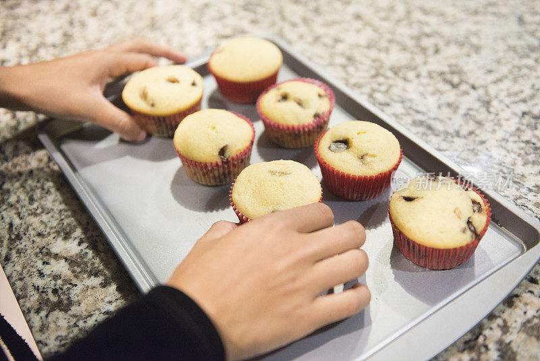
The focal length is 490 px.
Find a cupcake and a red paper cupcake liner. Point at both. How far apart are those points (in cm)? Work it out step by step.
Cupcake: at (438, 221), depth ≈ 33.7 cm
Red paper cupcake liner: at (438, 254), depth ≈ 33.5 cm
Offset across the image ≈ 2.3 cm
Depth offset = 33.7 - 33.5 = 0.2 cm
Distance = √(offset across the image² + depth offset²) = √(2.3² + 0.2²) = 2.3 cm
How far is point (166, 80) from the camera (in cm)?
46.5
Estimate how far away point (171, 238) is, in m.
0.386
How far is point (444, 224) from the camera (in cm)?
33.5
